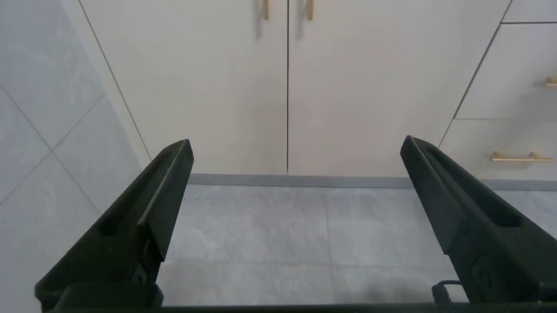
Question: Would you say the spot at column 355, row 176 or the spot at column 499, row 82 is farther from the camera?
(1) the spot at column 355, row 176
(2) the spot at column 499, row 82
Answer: (1)

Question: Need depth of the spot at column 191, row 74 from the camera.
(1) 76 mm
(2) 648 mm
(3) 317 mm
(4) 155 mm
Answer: (2)

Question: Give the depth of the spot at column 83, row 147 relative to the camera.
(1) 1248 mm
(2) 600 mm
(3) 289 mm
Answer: (2)

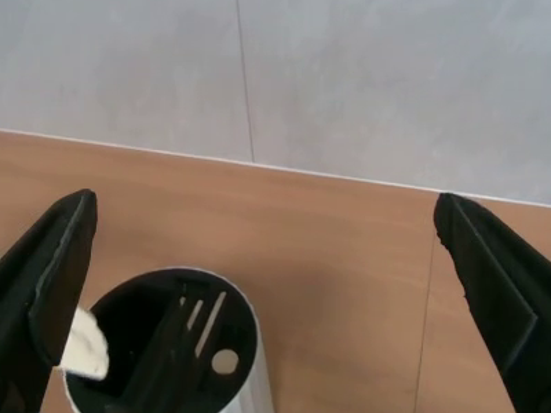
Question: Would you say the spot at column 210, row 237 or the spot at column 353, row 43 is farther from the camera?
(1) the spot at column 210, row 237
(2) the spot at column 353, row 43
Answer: (1)

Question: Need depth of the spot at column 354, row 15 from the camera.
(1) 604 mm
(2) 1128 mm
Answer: (1)

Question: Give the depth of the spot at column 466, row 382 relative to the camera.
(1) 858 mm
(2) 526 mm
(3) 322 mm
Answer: (2)

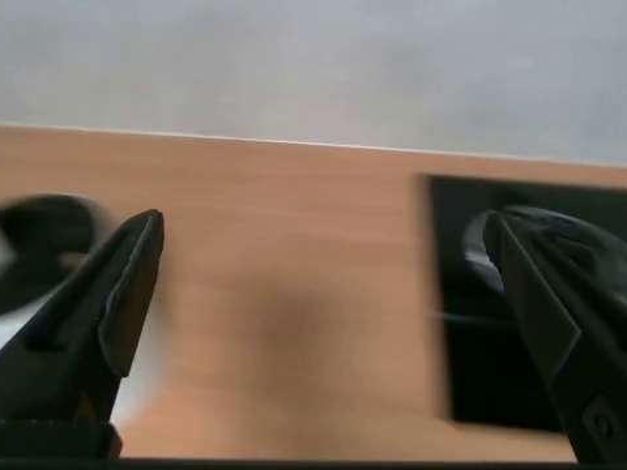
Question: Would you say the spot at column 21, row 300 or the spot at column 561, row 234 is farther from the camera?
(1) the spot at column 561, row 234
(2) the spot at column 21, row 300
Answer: (1)

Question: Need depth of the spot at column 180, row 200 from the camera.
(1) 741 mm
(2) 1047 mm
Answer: (1)

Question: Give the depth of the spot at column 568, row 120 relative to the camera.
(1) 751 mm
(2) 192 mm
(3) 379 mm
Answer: (1)

